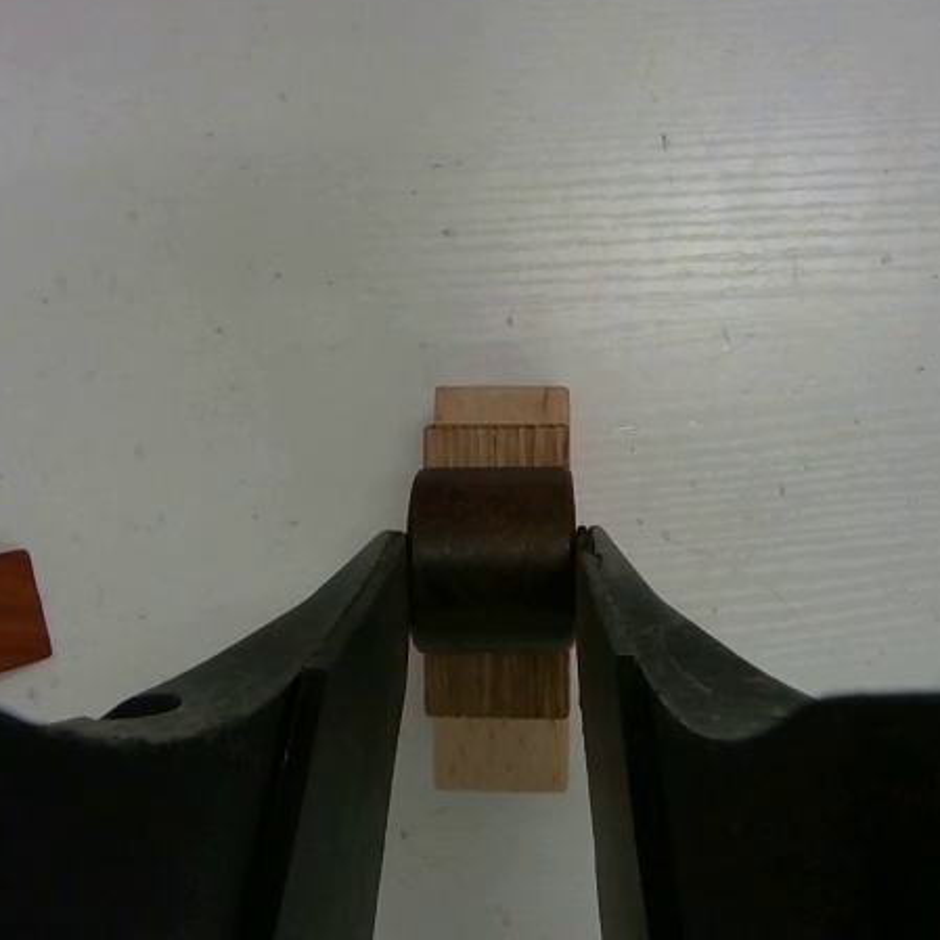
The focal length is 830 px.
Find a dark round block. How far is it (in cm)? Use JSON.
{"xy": [488, 530], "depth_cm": 14.7}
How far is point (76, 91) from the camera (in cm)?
21.6
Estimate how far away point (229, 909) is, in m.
0.066
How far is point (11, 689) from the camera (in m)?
0.214
